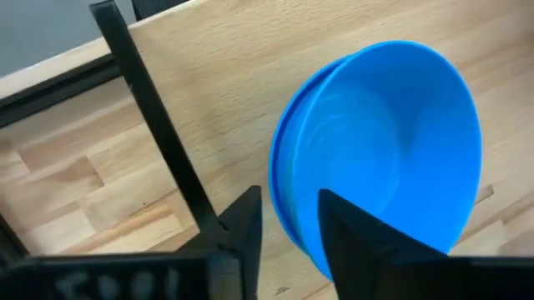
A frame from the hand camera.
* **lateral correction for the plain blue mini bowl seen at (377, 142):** Right
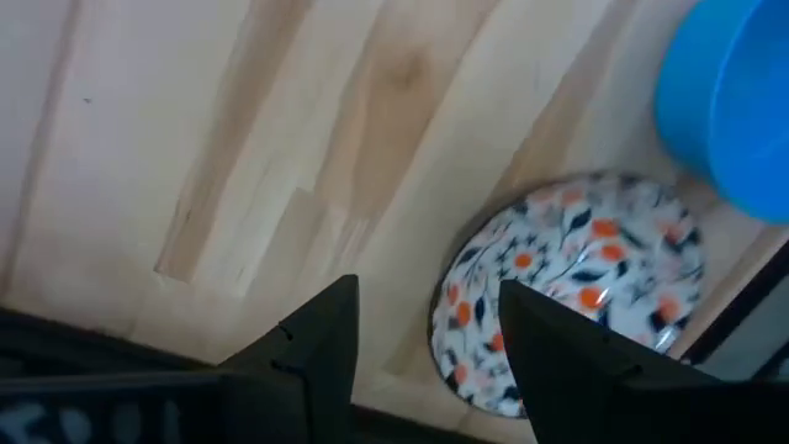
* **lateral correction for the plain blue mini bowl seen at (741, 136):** Right
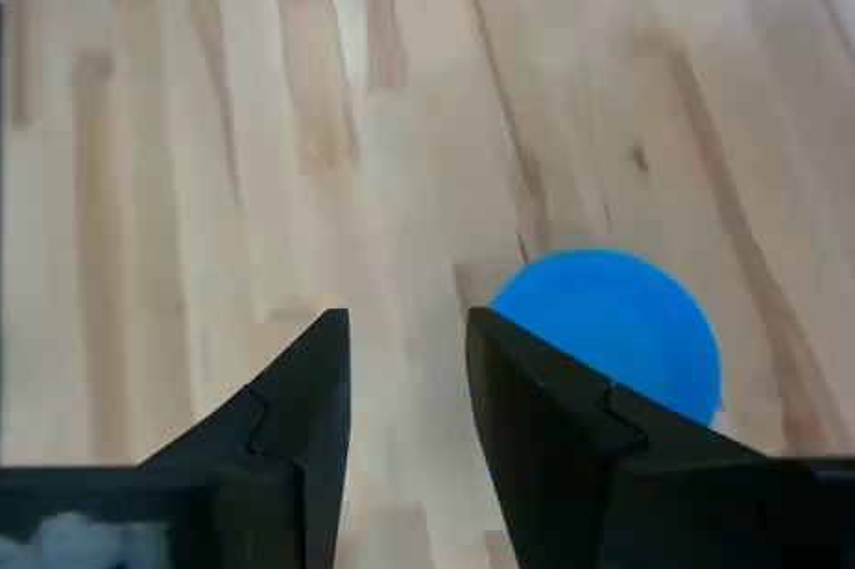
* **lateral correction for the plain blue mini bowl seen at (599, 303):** Right
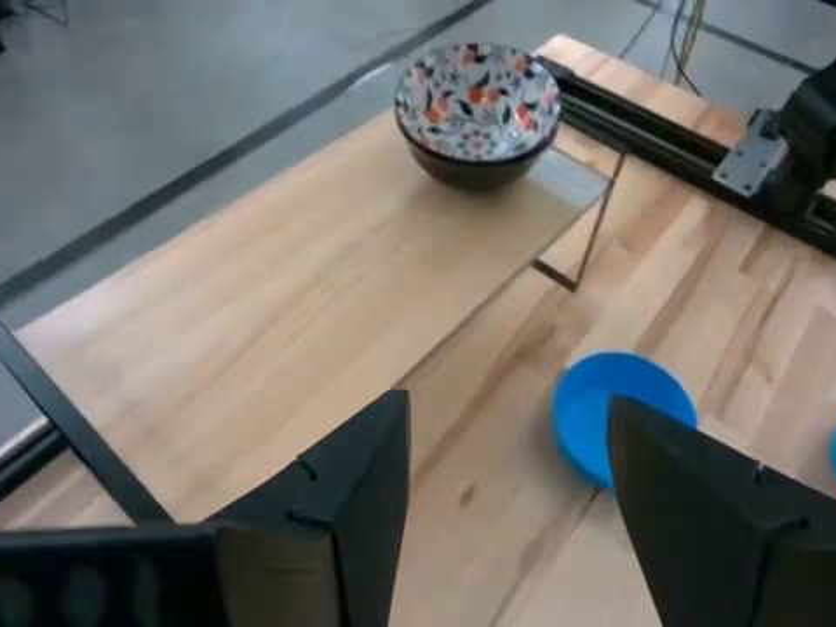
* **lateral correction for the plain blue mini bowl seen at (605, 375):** Right
